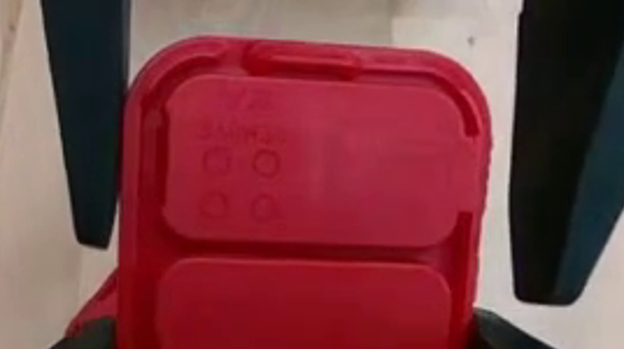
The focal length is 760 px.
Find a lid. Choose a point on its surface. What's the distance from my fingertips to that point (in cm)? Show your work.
Where the fingertips would meet: pixel (287, 348), depth ≈ 10.9 cm
Lid: pixel (308, 147), depth ≈ 9.2 cm
Forward = object depth - fingertip depth = 9.2 - 10.9 = -1.7 cm
Right of the fingertips ≈ 0.1 cm
Down from the fingertips ≈ -2.7 cm
Distance = sqrt(forward^2 + right^2 + down^2) = sqrt((-1.7)^2 + 0.1^2 + (-2.7)^2) = 3.2 cm
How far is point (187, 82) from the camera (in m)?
0.09
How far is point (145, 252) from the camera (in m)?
0.09
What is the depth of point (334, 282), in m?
0.09
